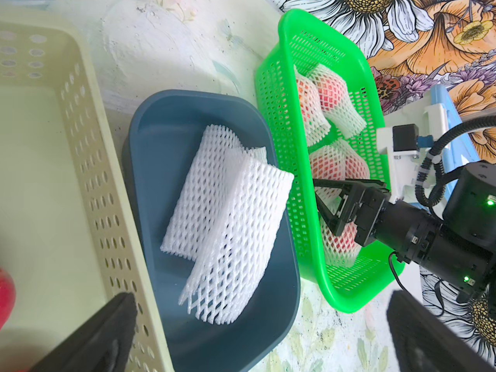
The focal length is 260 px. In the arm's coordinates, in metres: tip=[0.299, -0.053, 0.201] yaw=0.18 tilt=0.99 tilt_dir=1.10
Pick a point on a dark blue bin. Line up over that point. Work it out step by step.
Dark blue bin: at (223, 358)
Spot straight below the gripper: (149, 275)
Offset right in the image ≈ 0.090 m
Offset up in the image ≈ -0.080 m
Image right, in the arm's axes = (cos(yaw), sin(yaw)) = (cos(0.18), sin(0.18)) = (0.984, 0.179)
Image up, in the arm's axes = (-sin(yaw), cos(yaw)) = (-0.179, 0.984)
Move = offset right · image right + offset up · image up = 0.090 · (0.984, 0.179) + (-0.080) · (-0.179, 0.984) = (0.103, -0.063) m
Goal = tip + move = (0.299, -0.053) + (0.103, -0.063) = (0.402, -0.116) m
Length of the move = √(0.103² + (-0.063)²) = 0.121 m
Lined up before moving (within 0.02 m)? 0.121 ≥ 0.02, so no
